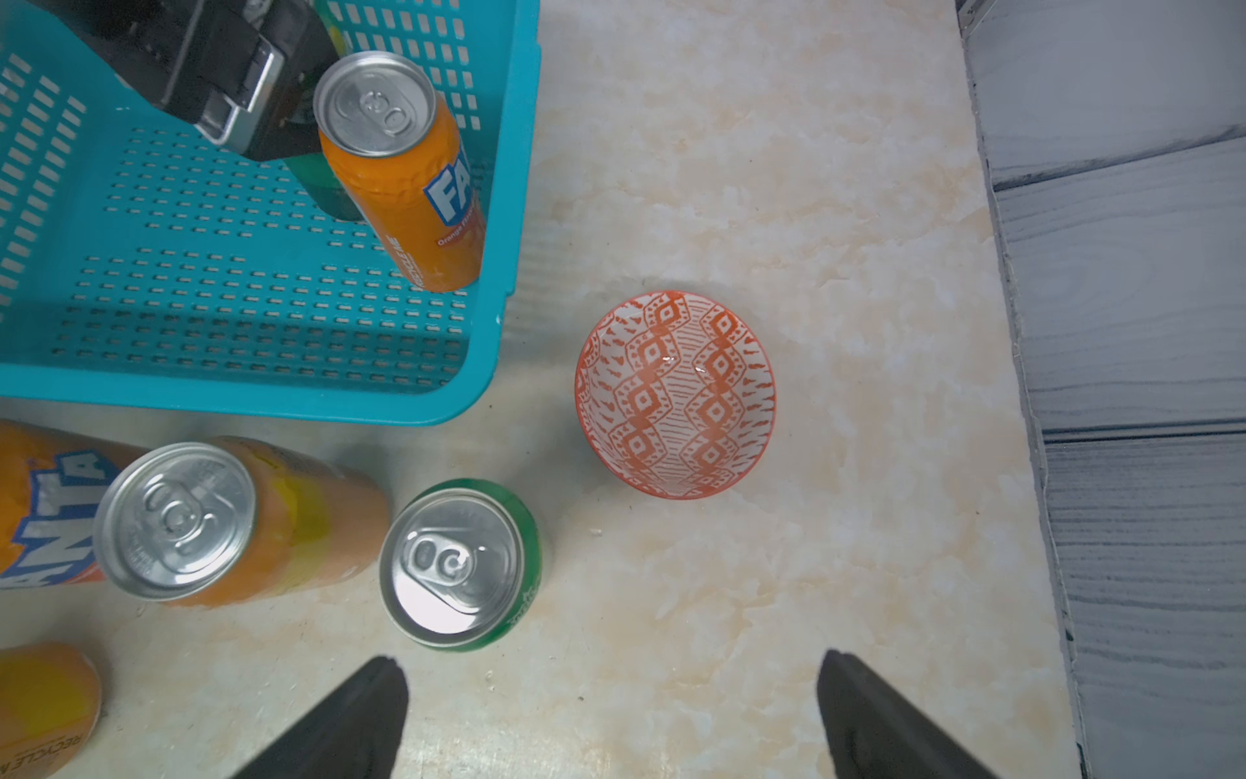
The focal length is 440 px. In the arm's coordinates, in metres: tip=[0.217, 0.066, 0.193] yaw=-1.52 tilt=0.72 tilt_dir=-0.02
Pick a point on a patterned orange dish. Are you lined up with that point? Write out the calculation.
Patterned orange dish: pixel (672, 371)
Spot straight below the gripper: (598, 580)
Offset right in the image ≈ 0.046 m
Offset up in the image ≈ 0.125 m
Image right, in the arm's axes = (cos(yaw), sin(yaw)) = (cos(-1.52), sin(-1.52)) = (0.051, -0.999)
Image up, in the arm's axes = (-sin(yaw), cos(yaw)) = (0.999, 0.051)
Move = offset right × image right + offset up × image up = 0.046 × (0.051, -0.999) + 0.125 × (0.999, 0.051) = (0.127, -0.040) m
Goal = tip + move = (0.217, 0.066) + (0.127, -0.040) = (0.344, 0.026) m
Distance to move = √(0.127² + (-0.040)²) = 0.133 m
Lined up (within 0.02 m)? 0.133 ≥ 0.02, so no
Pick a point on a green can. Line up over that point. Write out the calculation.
Green can: pixel (461, 553)
Spot straight below the gripper: (598, 580)
Offset right in the image ≈ -0.056 m
Offset up in the image ≈ 0.019 m
Image right, in the arm's axes = (cos(yaw), sin(yaw)) = (cos(-1.52), sin(-1.52)) = (0.051, -0.999)
Image up, in the arm's axes = (-sin(yaw), cos(yaw)) = (0.999, 0.051)
Move = offset right × image right + offset up × image up = -0.056 × (0.051, -0.999) + 0.019 × (0.999, 0.051) = (0.016, 0.057) m
Goal = tip + move = (0.217, 0.066) + (0.016, 0.057) = (0.233, 0.123) m
Distance to move = √(0.016² + 0.057²) = 0.059 m
Already lined up (within 0.02 m)? 0.059 ≥ 0.02, so no
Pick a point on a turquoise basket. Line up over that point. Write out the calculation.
Turquoise basket: pixel (188, 290)
Spot straight below the gripper: (598, 580)
Offset right in the image ≈ -0.278 m
Offset up in the image ≈ 0.170 m
Image right, in the arm's axes = (cos(yaw), sin(yaw)) = (cos(-1.52), sin(-1.52)) = (0.051, -0.999)
Image up, in the arm's axes = (-sin(yaw), cos(yaw)) = (0.999, 0.051)
Move = offset right × image right + offset up × image up = -0.278 × (0.051, -0.999) + 0.170 × (0.999, 0.051) = (0.156, 0.286) m
Goal = tip + move = (0.217, 0.066) + (0.156, 0.286) = (0.373, 0.352) m
Distance to move = √(0.156² + 0.286²) = 0.326 m
Already lined up (within 0.02 m)? 0.326 ≥ 0.02, so no
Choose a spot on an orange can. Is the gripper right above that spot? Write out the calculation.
Orange can: pixel (391, 141)
Spot straight below the gripper: (598, 580)
Offset right in the image ≈ -0.102 m
Offset up in the image ≈ 0.186 m
Image right, in the arm's axes = (cos(yaw), sin(yaw)) = (cos(-1.52), sin(-1.52)) = (0.051, -0.999)
Image up, in the arm's axes = (-sin(yaw), cos(yaw)) = (0.999, 0.051)
Move = offset right × image right + offset up × image up = -0.102 × (0.051, -0.999) + 0.186 × (0.999, 0.051) = (0.181, 0.111) m
Goal = tip + move = (0.217, 0.066) + (0.181, 0.111) = (0.398, 0.177) m
Distance to move = √(0.181² + 0.111²) = 0.212 m
Lined up (within 0.02 m)? 0.212 ≥ 0.02, so no
